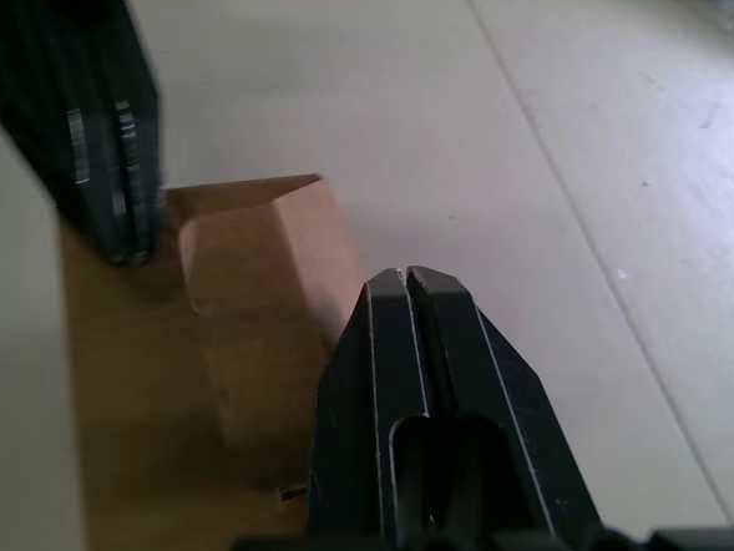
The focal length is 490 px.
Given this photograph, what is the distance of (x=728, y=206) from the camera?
0.872ft

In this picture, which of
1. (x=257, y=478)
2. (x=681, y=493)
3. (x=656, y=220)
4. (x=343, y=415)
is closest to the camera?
(x=343, y=415)

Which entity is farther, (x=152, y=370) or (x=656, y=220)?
(x=656, y=220)

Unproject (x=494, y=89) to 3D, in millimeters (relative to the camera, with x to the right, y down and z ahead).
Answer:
(69, -101, 264)

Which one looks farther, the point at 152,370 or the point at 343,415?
the point at 152,370

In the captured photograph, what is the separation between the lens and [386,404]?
61 millimetres

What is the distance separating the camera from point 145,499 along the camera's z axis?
0.284 ft

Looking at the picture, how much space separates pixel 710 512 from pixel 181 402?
18.9cm

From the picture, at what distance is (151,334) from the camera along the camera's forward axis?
0.098 meters

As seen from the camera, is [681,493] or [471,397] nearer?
[471,397]

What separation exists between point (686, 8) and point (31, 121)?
42.7cm

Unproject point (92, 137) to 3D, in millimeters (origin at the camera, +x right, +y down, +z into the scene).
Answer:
(-54, -27, 94)

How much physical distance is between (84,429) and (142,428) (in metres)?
0.011

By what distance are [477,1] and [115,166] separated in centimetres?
27.0

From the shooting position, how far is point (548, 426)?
0.062m

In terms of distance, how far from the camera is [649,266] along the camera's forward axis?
0.762 feet

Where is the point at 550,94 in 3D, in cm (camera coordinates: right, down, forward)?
(10.4, -10.2, 27.5)

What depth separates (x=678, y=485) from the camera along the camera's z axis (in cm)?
17.8

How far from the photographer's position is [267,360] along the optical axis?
94mm

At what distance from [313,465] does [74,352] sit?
0.218 ft

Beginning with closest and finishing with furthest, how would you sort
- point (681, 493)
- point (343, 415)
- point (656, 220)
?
point (343, 415) → point (681, 493) → point (656, 220)

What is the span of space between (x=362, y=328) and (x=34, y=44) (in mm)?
83

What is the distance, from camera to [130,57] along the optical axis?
0.103 metres
